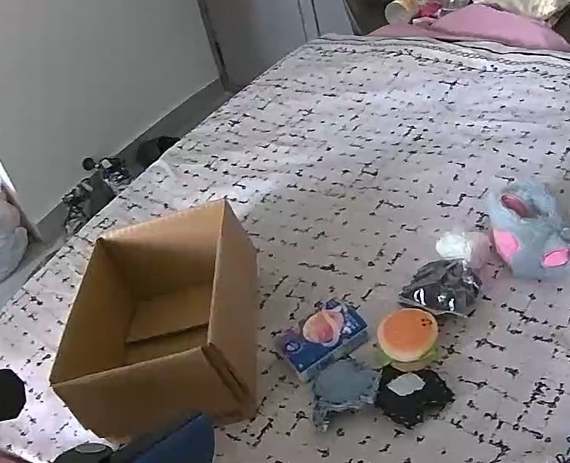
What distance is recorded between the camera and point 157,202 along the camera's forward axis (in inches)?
29.96

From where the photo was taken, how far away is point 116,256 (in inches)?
23.34

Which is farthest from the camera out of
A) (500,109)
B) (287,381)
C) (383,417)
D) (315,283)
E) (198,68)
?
(198,68)

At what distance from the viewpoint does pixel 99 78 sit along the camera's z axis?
1707 mm

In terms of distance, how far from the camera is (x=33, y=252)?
1631 millimetres

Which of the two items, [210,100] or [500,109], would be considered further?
[210,100]

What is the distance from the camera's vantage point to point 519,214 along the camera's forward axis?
0.473 m

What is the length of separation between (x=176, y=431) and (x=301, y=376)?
0.353 m

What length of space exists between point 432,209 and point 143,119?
1.503 m

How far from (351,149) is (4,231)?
1.248m

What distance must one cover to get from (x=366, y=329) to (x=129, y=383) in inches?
7.86

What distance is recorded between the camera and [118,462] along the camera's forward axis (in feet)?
0.304

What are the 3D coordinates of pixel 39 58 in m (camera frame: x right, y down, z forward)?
(-0.749, -0.518, 1.523)

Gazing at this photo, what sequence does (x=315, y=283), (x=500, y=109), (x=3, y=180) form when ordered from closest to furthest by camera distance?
(x=315, y=283), (x=500, y=109), (x=3, y=180)

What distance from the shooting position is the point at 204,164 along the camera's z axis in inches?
31.57

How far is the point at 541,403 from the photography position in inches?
14.98

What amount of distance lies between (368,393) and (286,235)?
0.256 meters

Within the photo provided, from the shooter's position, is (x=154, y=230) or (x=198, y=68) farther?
(x=198, y=68)

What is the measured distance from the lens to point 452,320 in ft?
1.526

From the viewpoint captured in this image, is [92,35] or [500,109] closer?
[500,109]

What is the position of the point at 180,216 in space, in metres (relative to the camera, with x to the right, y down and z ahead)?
(-0.105, -0.015, 0.559)

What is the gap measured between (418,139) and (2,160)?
1.295 m

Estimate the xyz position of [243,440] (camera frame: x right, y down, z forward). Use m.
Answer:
(-0.038, 0.167, 0.438)
